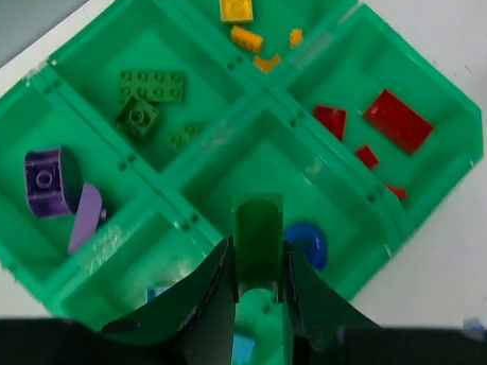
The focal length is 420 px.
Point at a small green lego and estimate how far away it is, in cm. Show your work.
Location: (154, 86)
Edge pixels: (120, 85), (182, 87)
Span in the image = √((182 − 120)² + (87 − 85)²) = 62 px
True span ≈ 6.1 cm
Distance = focal length × true span ÷ span in the image = 420 × 6.1 ÷ 62 = 41.3 cm
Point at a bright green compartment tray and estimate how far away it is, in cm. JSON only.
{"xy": [173, 195], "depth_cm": 32.7}
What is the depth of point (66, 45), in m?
0.38
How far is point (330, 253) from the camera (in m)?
0.40
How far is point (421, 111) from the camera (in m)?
0.41
